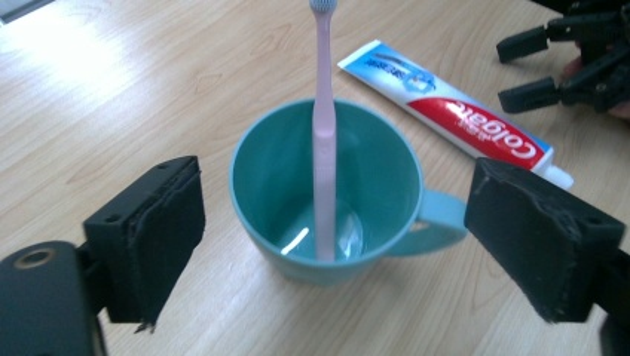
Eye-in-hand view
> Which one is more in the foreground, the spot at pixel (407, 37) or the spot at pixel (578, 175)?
The spot at pixel (578, 175), by the look of it.
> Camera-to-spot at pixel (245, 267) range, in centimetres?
It's about 22.3 cm away.
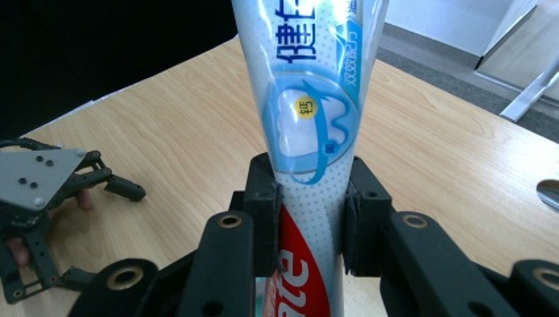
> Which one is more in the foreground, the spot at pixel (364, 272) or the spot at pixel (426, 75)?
The spot at pixel (364, 272), by the look of it.
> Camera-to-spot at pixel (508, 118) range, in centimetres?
It's about 118.4 cm away.
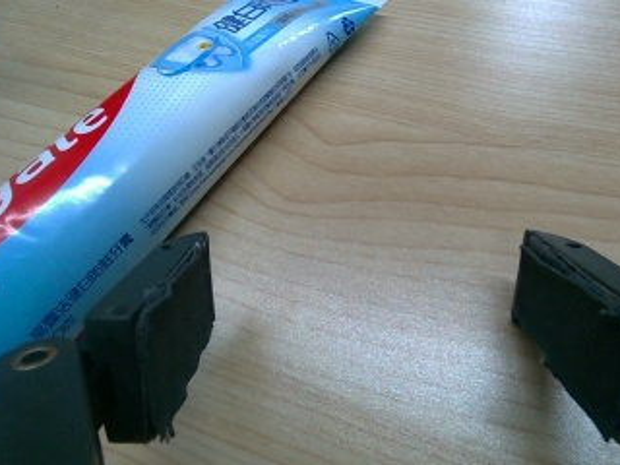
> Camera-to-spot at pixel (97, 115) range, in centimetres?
It's about 11.8 cm away.
